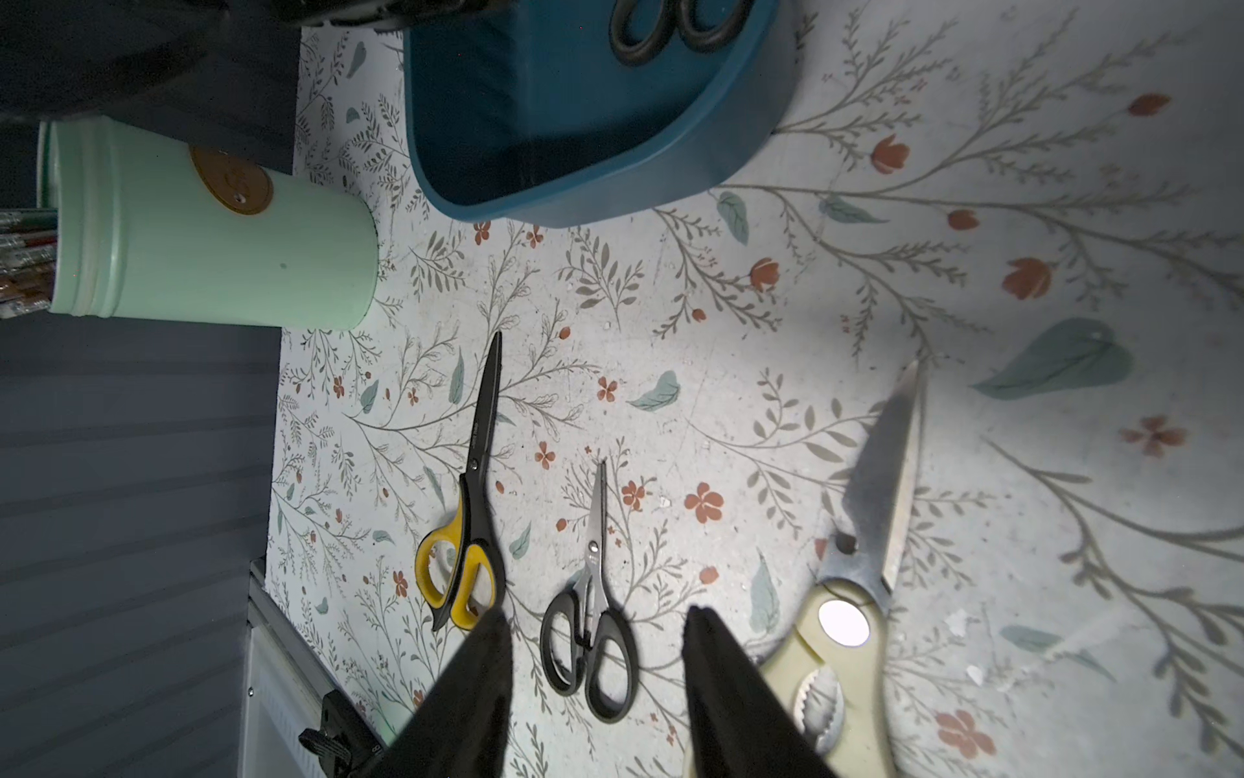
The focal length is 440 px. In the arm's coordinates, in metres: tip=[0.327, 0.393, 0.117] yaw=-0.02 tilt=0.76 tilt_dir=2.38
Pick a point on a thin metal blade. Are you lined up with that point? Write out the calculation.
Thin metal blade: pixel (878, 493)
Spot straight below the gripper: (751, 518)
Error right in the picture ≈ 0.045 m
Error up in the picture ≈ 0.016 m
Picture right, in the arm's axes = (cos(yaw), sin(yaw)) = (cos(-0.02), sin(-0.02)) = (1.000, -0.020)
Picture up, in the arm's axes = (-sin(yaw), cos(yaw)) = (0.020, 1.000)
Move = error right · picture right + error up · picture up = 0.045 · (1.000, -0.020) + 0.016 · (0.020, 1.000) = (0.045, 0.015) m
Goal = tip + move = (0.327, 0.393) + (0.045, 0.015) = (0.372, 0.408) m
Distance to move = √(0.045² + 0.015²) = 0.047 m
Lined up (within 0.02 m)? 0.047 ≥ 0.02, so no
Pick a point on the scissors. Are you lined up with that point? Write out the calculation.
Scissors: pixel (598, 622)
Spot straight below the gripper: (751, 518)
Error right in the picture ≈ -0.077 m
Error up in the picture ≈ -0.062 m
Picture right, in the arm's axes = (cos(yaw), sin(yaw)) = (cos(-0.02), sin(-0.02)) = (1.000, -0.020)
Picture up, in the arm's axes = (-sin(yaw), cos(yaw)) = (0.020, 1.000)
Move = error right · picture right + error up · picture up = -0.077 · (1.000, -0.020) + (-0.062) · (0.020, 1.000) = (-0.078, -0.060) m
Goal = tip + move = (0.327, 0.393) + (-0.078, -0.060) = (0.249, 0.333) m
Distance to move = √((-0.078)² + (-0.060)²) = 0.098 m
Lined up (within 0.02 m)? 0.098 ≥ 0.02, so no
